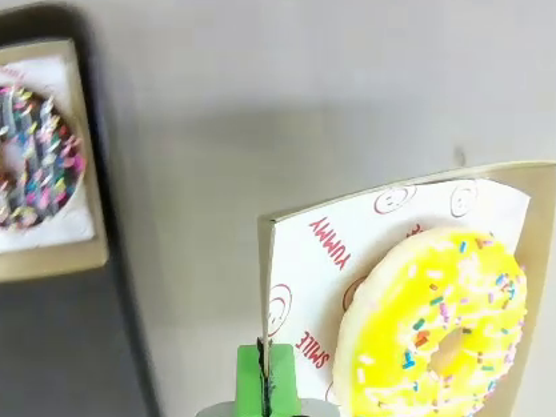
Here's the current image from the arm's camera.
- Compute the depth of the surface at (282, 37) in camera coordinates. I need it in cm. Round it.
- 31 centimeters
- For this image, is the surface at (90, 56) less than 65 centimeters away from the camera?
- Yes
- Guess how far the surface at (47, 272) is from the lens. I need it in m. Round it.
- 0.29 meters
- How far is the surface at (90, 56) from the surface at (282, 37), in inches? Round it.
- 5 inches
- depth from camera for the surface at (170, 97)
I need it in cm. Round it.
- 31 centimeters
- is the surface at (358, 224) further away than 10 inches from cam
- No
